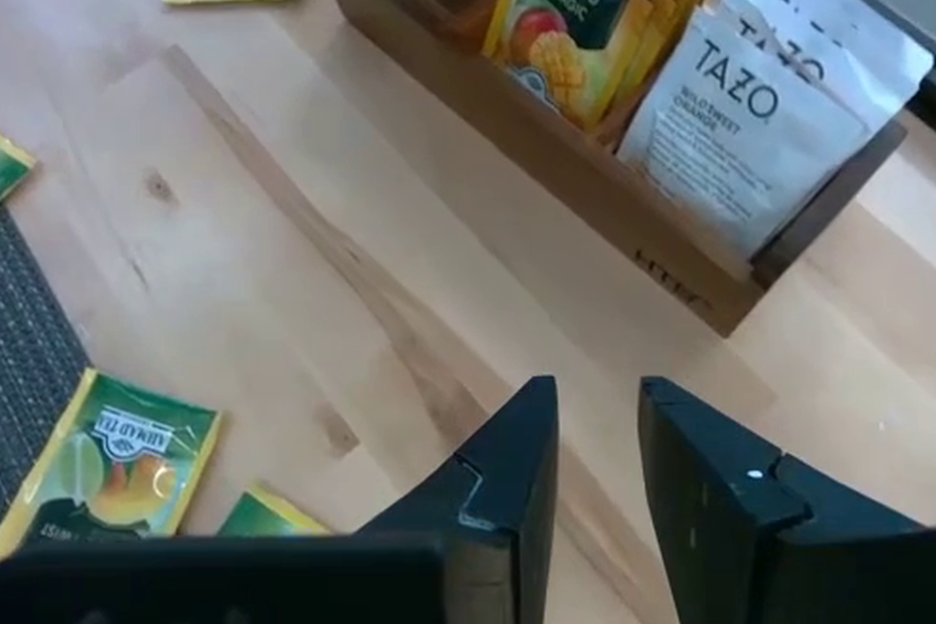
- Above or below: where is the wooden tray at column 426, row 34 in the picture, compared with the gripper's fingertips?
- Above
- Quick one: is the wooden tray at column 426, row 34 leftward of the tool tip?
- Yes
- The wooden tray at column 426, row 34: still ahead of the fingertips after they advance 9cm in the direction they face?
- Yes
